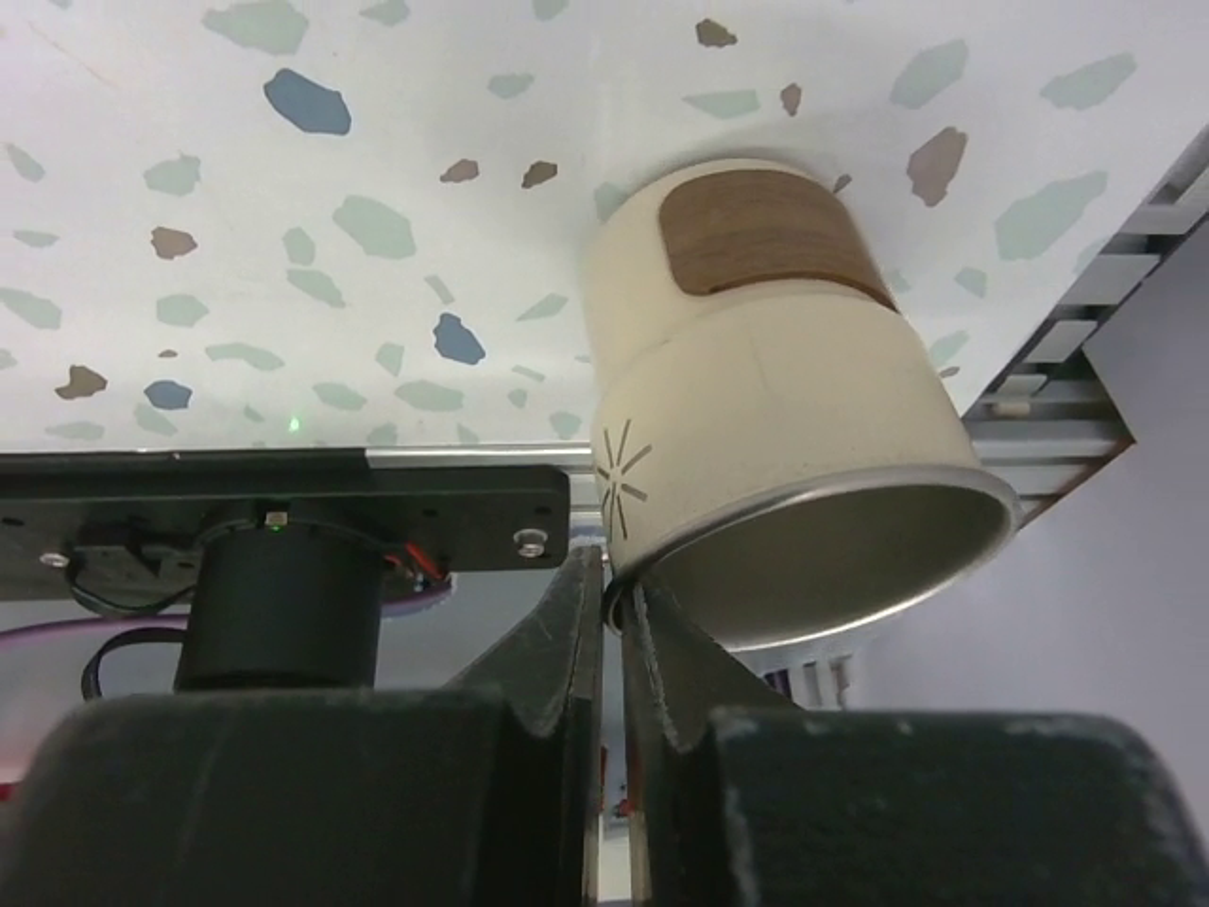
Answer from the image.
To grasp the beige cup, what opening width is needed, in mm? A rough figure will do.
62

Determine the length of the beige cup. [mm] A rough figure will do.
105

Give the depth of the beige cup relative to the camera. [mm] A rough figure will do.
107

